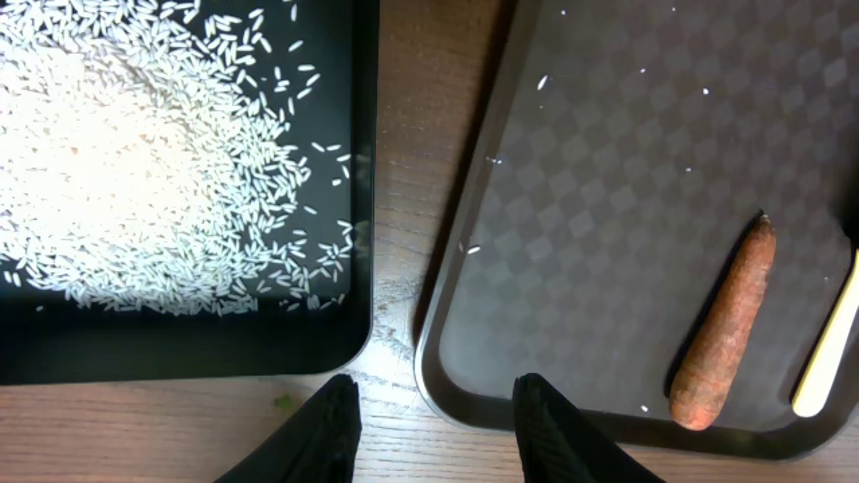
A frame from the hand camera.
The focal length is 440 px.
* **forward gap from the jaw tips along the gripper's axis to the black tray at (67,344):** 82 mm
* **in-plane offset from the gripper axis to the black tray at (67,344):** 162 mm to the left; 54 mm down
